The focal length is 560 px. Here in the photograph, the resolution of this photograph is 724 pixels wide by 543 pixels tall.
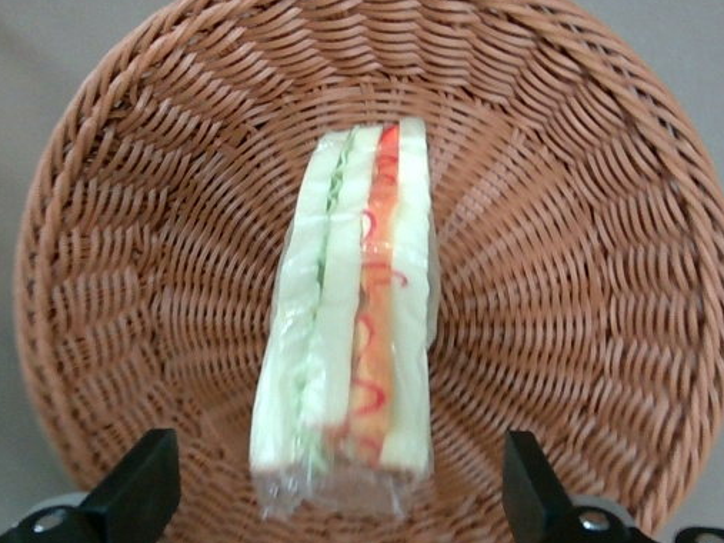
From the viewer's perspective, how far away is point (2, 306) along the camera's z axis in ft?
0.999

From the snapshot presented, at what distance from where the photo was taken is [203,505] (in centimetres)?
27.1

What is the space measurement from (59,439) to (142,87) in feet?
0.505

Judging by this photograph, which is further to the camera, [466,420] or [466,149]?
[466,420]

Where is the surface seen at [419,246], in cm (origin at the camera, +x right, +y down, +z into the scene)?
(2.0, -0.9, 19.1)

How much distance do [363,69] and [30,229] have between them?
153 millimetres

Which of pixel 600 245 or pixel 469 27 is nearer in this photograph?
pixel 469 27

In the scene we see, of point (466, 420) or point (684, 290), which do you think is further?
point (466, 420)

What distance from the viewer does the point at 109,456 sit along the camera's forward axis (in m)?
0.255

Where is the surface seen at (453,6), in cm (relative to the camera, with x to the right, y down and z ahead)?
(3.4, -9.8, 20.0)

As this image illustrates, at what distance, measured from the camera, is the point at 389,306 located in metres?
0.174

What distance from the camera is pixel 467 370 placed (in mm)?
264

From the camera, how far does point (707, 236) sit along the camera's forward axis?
199 mm

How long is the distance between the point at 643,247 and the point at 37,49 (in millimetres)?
298

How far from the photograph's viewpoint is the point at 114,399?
263 millimetres

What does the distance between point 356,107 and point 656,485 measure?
0.203 metres

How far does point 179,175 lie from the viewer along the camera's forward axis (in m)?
0.261
